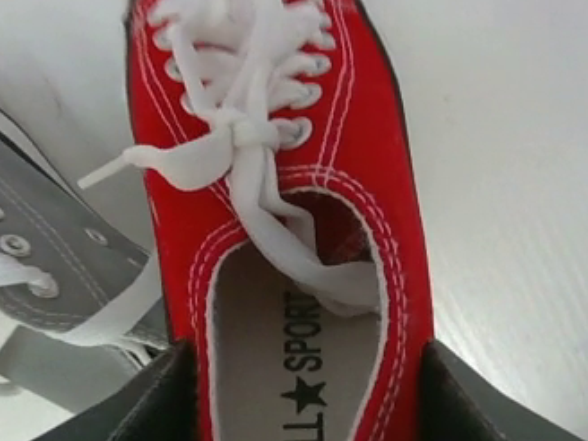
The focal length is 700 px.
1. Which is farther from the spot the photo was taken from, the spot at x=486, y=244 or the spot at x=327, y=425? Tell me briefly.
Looks like the spot at x=486, y=244.
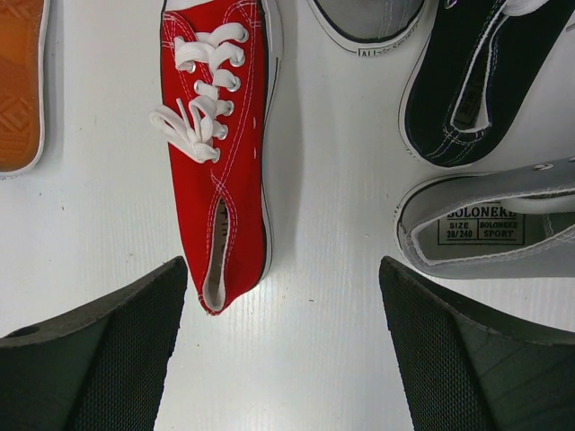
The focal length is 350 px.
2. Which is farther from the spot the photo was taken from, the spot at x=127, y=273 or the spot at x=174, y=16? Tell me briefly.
Looks like the spot at x=127, y=273.
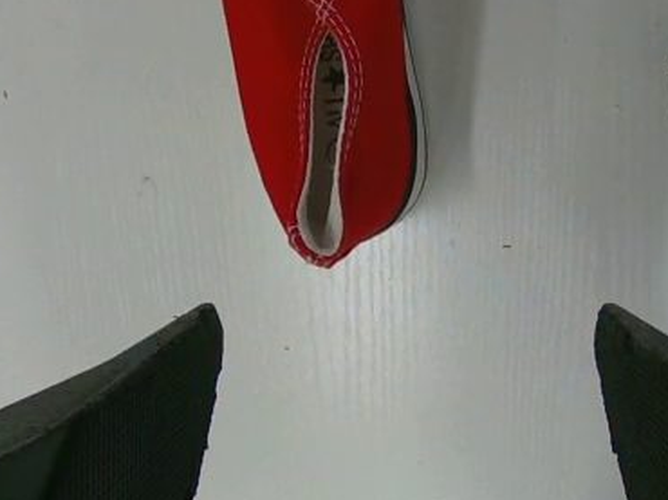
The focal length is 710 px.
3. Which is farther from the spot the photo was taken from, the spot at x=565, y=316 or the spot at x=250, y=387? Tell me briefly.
Looks like the spot at x=250, y=387.
